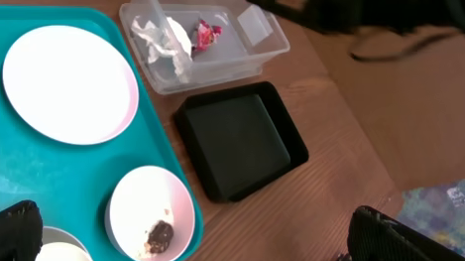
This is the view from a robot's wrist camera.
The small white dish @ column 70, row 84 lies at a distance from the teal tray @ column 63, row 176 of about thirteen centimetres.
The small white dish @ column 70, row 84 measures eighteen centimetres across.
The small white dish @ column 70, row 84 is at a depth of forty-six centimetres.
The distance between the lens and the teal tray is forty centimetres.
